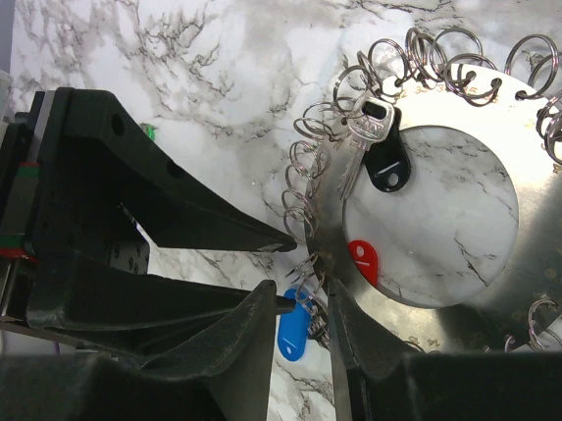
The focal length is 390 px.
Q1. If the image centre were the origin and the x-axis pointed left, would the silver key near (369, 130)'s x value be negative or positive?
(1) negative (2) positive
A1. (1)

Q2. If this image were split down the middle into two tiles, which tile would hold the silver key near (369, 130), left or right?
(1) left (2) right
A2. (2)

